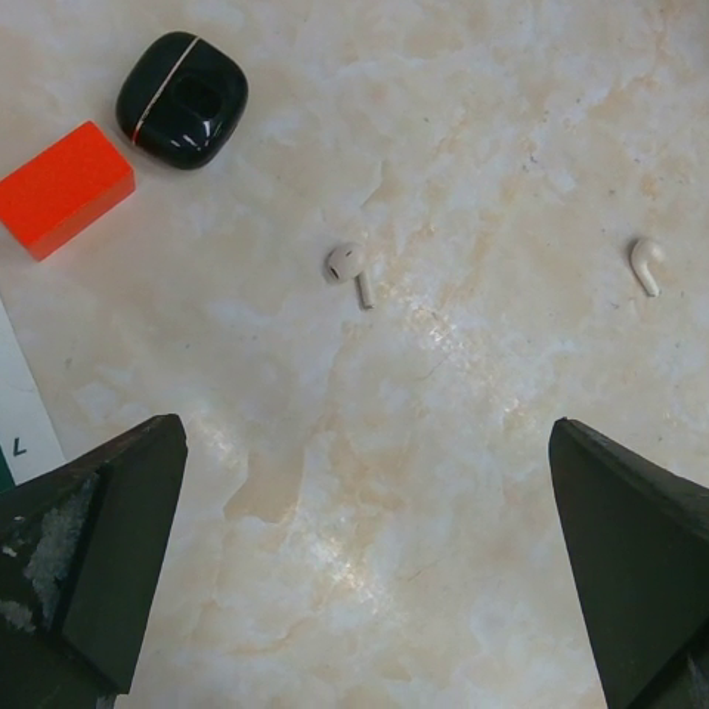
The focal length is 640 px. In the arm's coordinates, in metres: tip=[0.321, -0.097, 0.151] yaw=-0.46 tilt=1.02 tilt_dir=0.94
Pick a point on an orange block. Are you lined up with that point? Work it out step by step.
Orange block: at (76, 180)
Where the gripper would land if lowered straight down: (278, 435)
Offset right in the image ≈ -0.083 m
Offset up in the image ≈ 0.094 m
Image right, in the arm's axes = (cos(yaw), sin(yaw)) = (cos(-0.46), sin(-0.46)) = (0.896, -0.444)
Image up, in the arm's axes = (-sin(yaw), cos(yaw)) = (0.444, 0.896)
Move = offset right × image right + offset up × image up = -0.083 × (0.896, -0.444) + 0.094 × (0.444, 0.896) = (-0.033, 0.121) m
Target = tip + move = (0.321, -0.097) + (-0.033, 0.121) = (0.288, 0.024) m
Distance to move = √((-0.033)² + 0.121²) = 0.125 m
Lined up (within 0.02 m)? 0.125 ≥ 0.02, so no
